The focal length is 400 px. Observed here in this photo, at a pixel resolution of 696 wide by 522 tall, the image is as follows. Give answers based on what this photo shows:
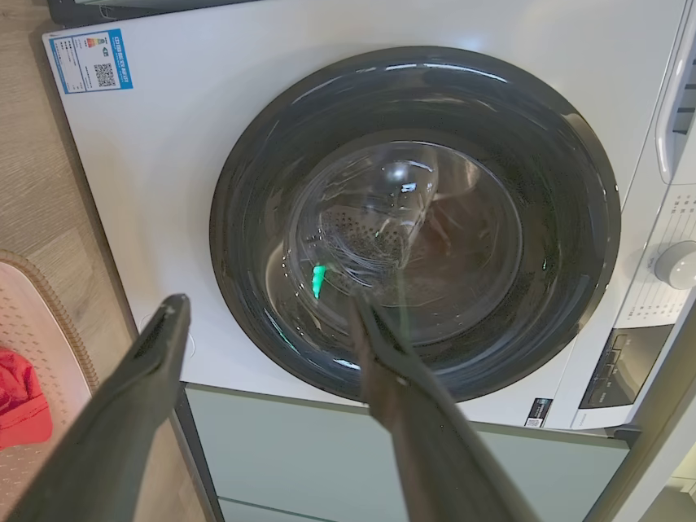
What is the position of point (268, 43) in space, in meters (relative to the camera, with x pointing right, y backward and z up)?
(-0.086, -0.423, 0.238)

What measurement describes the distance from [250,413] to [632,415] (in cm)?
66.3

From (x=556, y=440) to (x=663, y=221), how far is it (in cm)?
40.3

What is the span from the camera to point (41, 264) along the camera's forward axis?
0.50 meters

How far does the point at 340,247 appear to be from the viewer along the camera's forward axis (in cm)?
56.5

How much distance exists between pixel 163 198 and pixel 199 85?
173 mm

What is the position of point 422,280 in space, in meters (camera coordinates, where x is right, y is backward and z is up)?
(0.101, -0.579, -0.027)

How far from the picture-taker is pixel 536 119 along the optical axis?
1.365 ft

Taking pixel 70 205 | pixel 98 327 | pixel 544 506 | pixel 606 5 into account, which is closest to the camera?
pixel 606 5

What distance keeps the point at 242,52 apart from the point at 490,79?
0.852 ft

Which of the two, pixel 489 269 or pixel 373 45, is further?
pixel 489 269

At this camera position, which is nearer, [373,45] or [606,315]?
[373,45]

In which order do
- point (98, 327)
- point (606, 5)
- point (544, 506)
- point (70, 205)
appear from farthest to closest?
point (544, 506) > point (98, 327) > point (70, 205) > point (606, 5)

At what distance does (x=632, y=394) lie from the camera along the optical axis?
69.1 centimetres

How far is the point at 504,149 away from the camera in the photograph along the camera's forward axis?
0.45 meters

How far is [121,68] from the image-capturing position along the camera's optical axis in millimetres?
457

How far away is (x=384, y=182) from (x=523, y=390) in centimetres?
40.1

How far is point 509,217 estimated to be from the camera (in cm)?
51.3

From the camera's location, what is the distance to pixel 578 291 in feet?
1.76

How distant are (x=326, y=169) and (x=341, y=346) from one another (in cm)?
26.3

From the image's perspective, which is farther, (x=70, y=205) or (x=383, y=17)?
(x=70, y=205)

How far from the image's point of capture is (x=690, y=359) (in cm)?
66.2

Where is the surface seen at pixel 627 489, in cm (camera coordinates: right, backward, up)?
(50.3, -79.5, -41.5)
